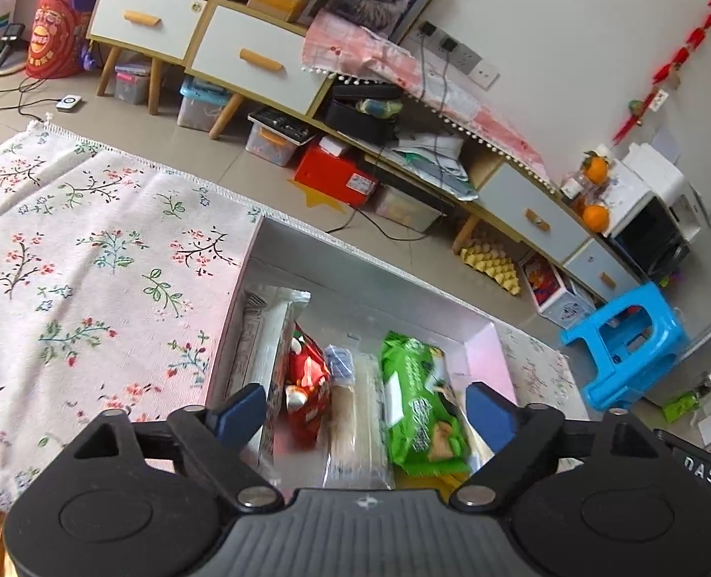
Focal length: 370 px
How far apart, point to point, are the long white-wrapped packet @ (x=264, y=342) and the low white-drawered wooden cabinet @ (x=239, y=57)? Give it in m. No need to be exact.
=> 0.89 meters
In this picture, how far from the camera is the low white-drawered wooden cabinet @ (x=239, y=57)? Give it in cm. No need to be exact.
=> It's 80 centimeters away.
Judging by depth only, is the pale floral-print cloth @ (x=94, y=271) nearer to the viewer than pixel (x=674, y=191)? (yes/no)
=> Yes.
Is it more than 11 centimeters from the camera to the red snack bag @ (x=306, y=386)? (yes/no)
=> Yes.
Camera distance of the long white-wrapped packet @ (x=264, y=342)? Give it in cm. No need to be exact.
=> It's about 22 centimeters away.
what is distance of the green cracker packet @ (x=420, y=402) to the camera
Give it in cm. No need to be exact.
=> Around 24 centimeters.
